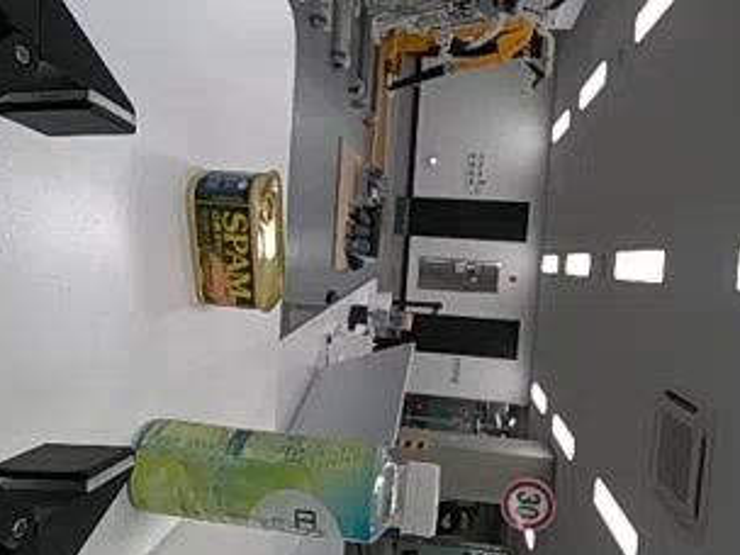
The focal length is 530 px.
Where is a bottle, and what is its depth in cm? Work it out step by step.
Pixel: (320, 488)
Edges: (280, 529), (291, 438)
Span in pixels = √((291 - 280)² + (529 - 438)²) = 92 px
Physical span ≈ 5.1 cm
Distance = focal length · physical span / span in pixels = 530 · 5.1 / 92 = 29.4 cm
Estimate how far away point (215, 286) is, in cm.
37.8
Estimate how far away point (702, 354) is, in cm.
360.0
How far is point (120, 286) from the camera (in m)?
0.299
